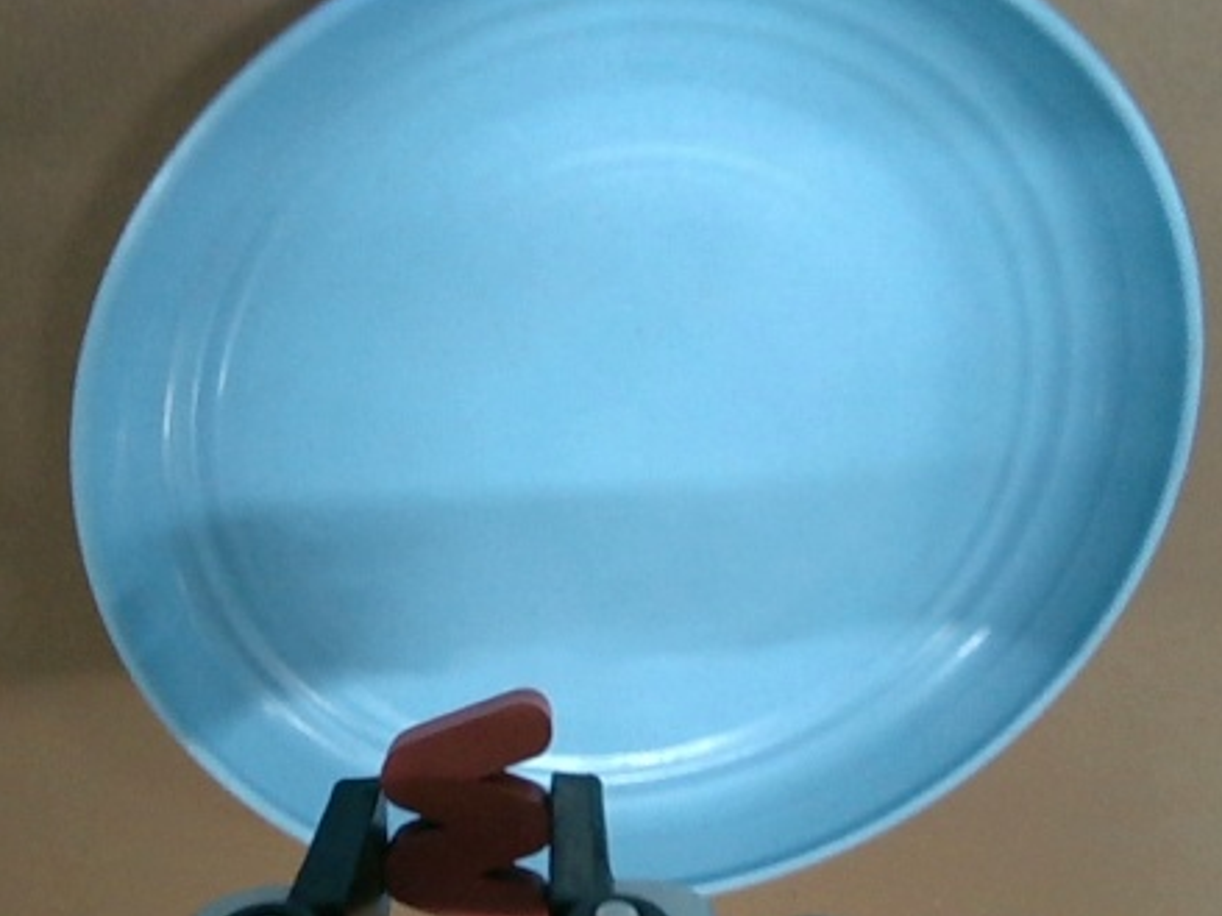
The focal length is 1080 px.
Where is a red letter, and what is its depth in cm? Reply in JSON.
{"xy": [471, 775], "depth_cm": 14.9}
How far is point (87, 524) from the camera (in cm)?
17.7
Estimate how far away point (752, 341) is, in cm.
19.9
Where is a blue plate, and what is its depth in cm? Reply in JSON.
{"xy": [644, 324], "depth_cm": 19.5}
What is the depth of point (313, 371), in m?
0.189
